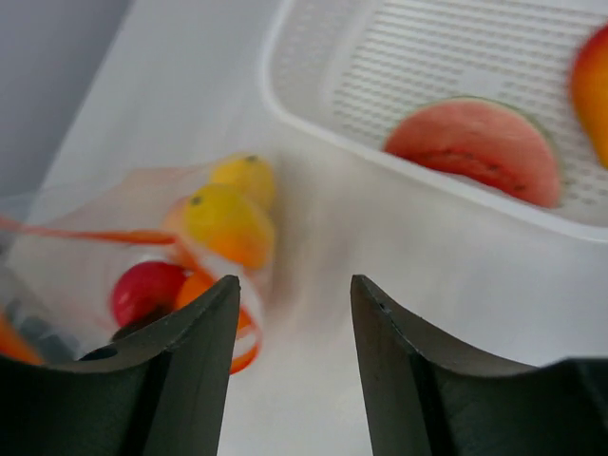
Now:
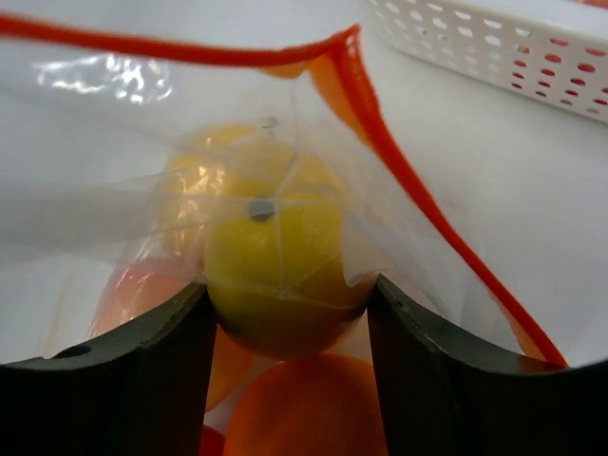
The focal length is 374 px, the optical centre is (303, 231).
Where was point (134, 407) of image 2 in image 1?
on the gripper
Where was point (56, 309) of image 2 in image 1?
hidden
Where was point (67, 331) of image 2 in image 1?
hidden
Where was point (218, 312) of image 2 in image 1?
on the gripper
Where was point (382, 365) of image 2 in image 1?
on the gripper
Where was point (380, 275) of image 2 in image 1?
on the gripper
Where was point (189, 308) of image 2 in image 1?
on the gripper
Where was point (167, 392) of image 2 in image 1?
on the gripper
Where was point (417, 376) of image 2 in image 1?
on the gripper
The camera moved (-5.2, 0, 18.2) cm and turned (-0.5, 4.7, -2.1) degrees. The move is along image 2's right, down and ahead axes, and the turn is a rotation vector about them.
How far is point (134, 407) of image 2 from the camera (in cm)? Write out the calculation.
Match in image 1: it moves with the camera, so can't triangulate
Depth by eye ≈ 7.0 cm
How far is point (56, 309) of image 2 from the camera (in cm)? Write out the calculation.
Match in image 1: hidden, so can't triangulate
Depth by eye ≈ 26.9 cm
